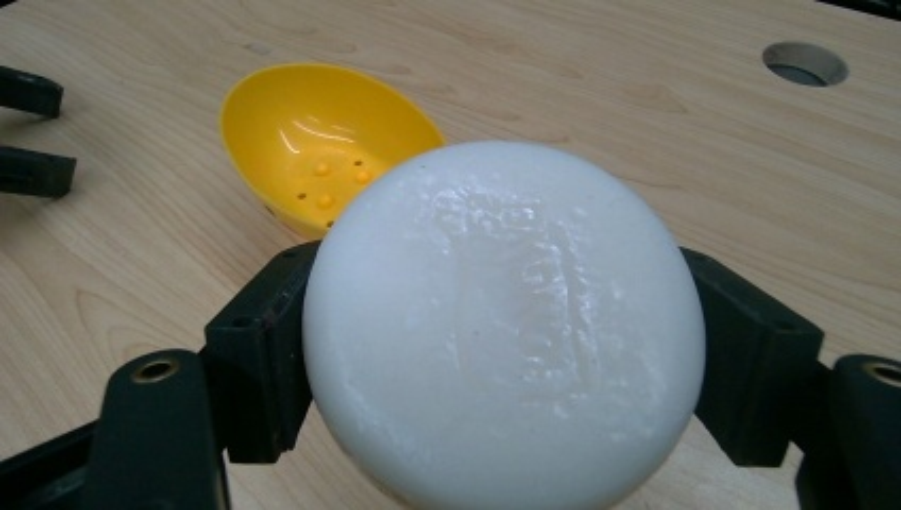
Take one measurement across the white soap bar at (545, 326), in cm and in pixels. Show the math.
Real size ~ 6.3 cm
Edge pixels: (304, 326), (702, 326)
Apparent size = 702 - 304 = 398 px
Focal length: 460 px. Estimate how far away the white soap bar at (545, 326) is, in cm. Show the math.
Depth = focal length * real size / apparent size = 460 * 6.3 / 398 = 7.3 cm
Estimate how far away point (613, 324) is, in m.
0.069
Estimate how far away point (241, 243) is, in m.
0.230
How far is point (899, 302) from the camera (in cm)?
19.8
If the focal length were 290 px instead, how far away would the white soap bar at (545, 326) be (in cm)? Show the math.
Depth = focal length * real size / apparent size = 290 * 6.3 / 398 = 4.6 cm
